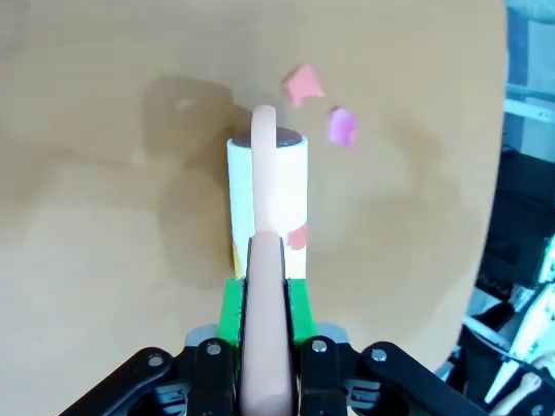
Tell me whether the surface at (347, 360) is closer to the camera than the surface at (156, 250).
Yes
How much distance separates the camera from the surface at (227, 12)? Answer in mm. Digits only.
196
Could you estimate how far the surface at (428, 226) is from the camera? Answer in mm. Digits only.
387
which of the surface at (131, 213) and the surface at (326, 189) does the camera see from farther away
surface at (326, 189)
Looking at this photo, what's the depth of the surface at (45, 141)? Answer in mm. Digits only.
164
How far apart are the surface at (131, 213) and the surface at (347, 360) in real space, point to point? Answer in mm. Digits only.
149
How far is the surface at (428, 226) from the surface at (156, 250)? Answer in mm. Digits only.
291
